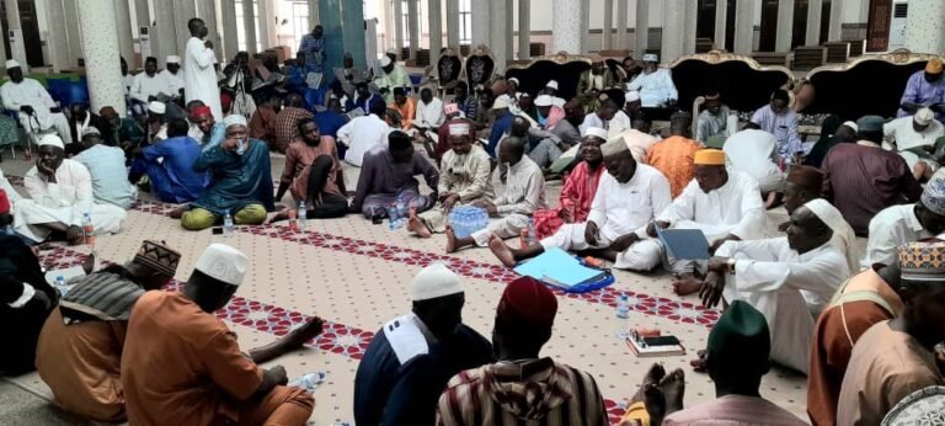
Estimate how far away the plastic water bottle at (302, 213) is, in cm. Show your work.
Endpoints: (302, 200), (301, 229)
Actual span ≈ 24.3 cm
Apparent span = √((302 - 301)² + (229 - 200)²) = 29 px
Focal length ≈ 780 px
Distance from the camera = focal length · actual span / apparent span = 780 · 24.3 / 29 = 653.6 cm
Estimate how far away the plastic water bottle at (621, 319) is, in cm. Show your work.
Endpoints: (623, 293), (622, 339)
Actual span ≈ 24.2 cm
Apparent span = √((623 - 622)² + (339 - 293)²) = 46 px
Distance from the camera = focal length · actual span / apparent span = 780 · 24.2 / 46 = 410.3 cm
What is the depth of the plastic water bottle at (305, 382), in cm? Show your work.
Endpoints: (289, 383), (326, 375)
Actual span ≈ 16.5 cm
Apparent span = √((326 - 289)² + (383 - 375)²) = 38 px
Distance from the camera = focal length · actual span / apparent span = 780 · 16.5 / 38 = 338.7 cm
